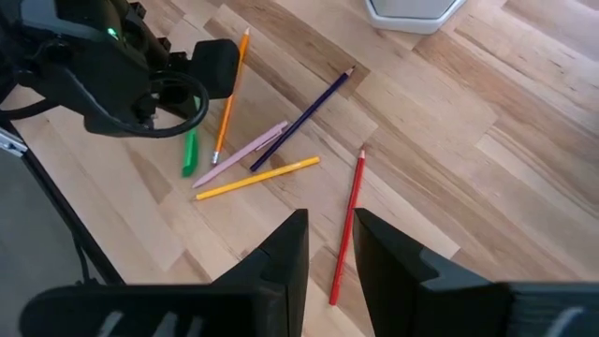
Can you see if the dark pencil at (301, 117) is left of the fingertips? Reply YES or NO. YES
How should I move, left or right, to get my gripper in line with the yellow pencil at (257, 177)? Left, judging by the image.
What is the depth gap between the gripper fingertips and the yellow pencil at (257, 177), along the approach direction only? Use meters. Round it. The yellow pencil at (257, 177) is 0.24 meters ahead.
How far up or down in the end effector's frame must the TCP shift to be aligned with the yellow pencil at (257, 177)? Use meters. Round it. Move 0.08 meters down.
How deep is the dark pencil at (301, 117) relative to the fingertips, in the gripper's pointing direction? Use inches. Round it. Estimated 10 inches.
